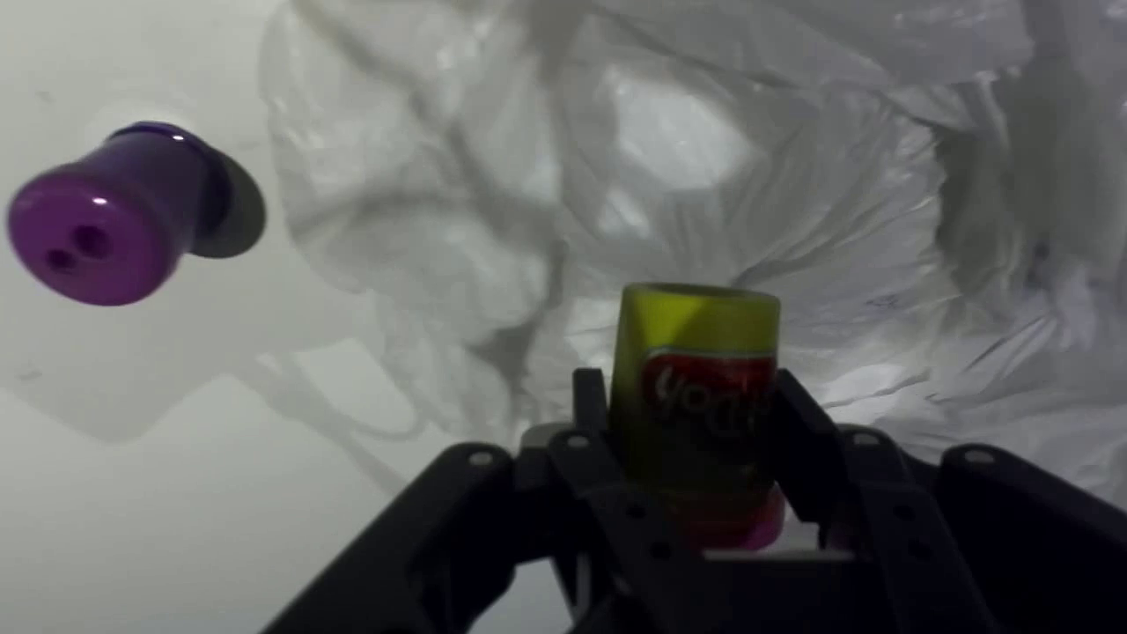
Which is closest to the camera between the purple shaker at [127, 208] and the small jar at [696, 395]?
The small jar is in front.
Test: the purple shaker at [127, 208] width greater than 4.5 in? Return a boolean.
False
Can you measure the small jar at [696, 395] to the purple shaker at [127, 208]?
Estimated: 18 cm.
